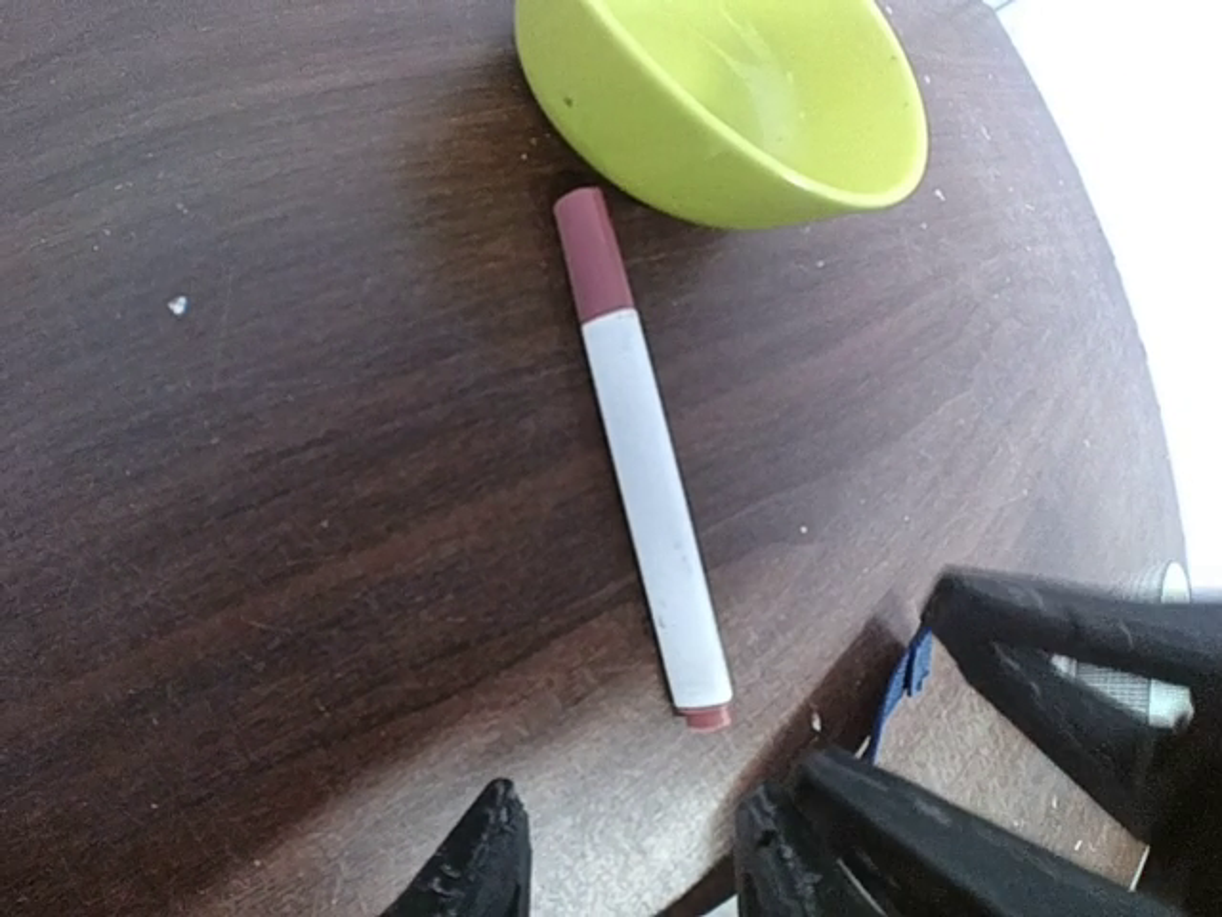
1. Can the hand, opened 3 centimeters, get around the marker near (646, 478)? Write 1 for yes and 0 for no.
1
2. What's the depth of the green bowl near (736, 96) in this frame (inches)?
Close to 6.5 inches.
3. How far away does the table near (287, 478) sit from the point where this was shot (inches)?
It's roughly 4.1 inches from the lens.
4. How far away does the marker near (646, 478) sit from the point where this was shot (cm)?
Roughly 13.7 centimeters from the viewpoint.
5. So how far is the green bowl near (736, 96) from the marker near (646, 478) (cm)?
About 12.0 centimeters.
